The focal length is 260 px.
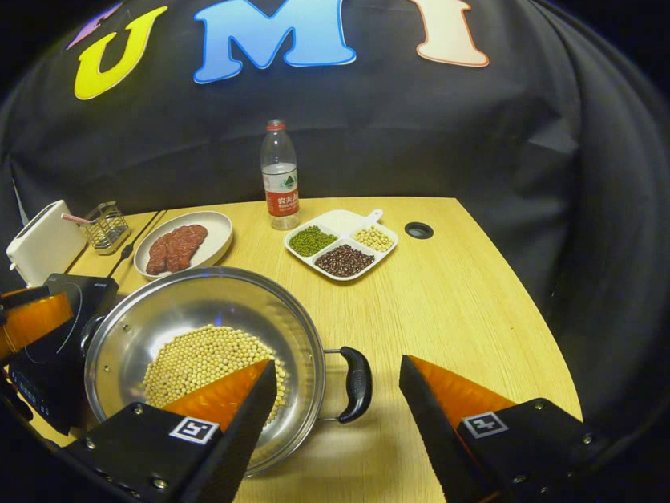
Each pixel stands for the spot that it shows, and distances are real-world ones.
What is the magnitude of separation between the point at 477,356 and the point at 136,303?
16.67 inches

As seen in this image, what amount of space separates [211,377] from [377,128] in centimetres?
54.8

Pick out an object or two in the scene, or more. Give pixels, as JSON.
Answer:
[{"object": "cooktop", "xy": [58, 374]}]

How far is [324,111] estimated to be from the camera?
44.3cm

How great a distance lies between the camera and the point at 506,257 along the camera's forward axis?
0.57 metres

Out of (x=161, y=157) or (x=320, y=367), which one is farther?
(x=161, y=157)

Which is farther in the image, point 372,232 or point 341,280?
point 372,232

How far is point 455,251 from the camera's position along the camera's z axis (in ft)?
1.33

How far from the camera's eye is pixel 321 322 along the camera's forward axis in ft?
1.01

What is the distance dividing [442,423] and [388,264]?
0.32 meters

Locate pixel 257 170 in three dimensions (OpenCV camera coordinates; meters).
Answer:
(-0.173, -0.208, 0.533)

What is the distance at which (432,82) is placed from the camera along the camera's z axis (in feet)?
1.26

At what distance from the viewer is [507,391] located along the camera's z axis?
199 millimetres

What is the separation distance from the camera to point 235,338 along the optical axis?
0.880ft

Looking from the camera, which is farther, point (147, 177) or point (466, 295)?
point (147, 177)

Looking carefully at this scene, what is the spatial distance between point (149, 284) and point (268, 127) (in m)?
0.33

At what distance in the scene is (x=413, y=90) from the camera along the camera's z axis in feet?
1.32

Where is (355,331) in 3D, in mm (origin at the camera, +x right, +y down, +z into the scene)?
(25, 108, 292)
